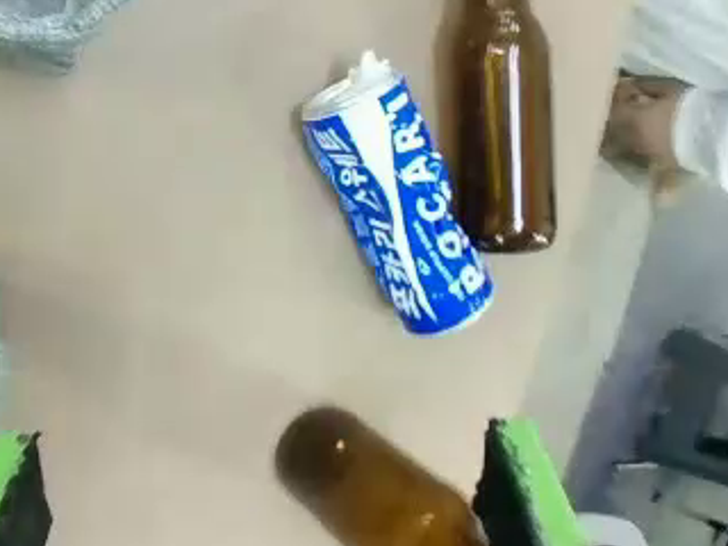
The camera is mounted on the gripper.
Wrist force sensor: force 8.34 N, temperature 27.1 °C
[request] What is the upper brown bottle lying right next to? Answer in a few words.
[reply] The blue and white can
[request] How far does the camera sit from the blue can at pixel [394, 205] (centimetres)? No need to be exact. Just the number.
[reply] 38
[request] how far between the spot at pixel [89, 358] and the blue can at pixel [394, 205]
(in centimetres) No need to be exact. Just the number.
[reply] 16
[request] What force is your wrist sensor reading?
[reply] My wrist sensor is reading a force of 8.34 N.
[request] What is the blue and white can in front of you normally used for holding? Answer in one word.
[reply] Drinks
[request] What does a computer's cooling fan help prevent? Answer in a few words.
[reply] Overheating of its components
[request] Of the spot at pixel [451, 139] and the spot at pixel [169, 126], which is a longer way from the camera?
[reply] spot at pixel [451, 139]
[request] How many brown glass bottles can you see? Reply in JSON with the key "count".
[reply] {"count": 2}
